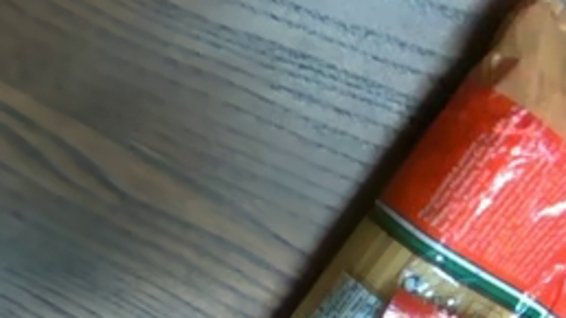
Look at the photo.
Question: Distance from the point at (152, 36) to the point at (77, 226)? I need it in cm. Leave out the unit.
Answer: 6.1

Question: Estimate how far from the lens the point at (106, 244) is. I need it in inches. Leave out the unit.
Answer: 8.4

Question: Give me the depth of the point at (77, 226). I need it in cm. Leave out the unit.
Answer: 21.0

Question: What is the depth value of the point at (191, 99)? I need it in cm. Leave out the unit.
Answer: 20.9

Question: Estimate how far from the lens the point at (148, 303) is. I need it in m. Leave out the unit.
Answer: 0.220

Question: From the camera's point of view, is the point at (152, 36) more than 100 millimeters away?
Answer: yes

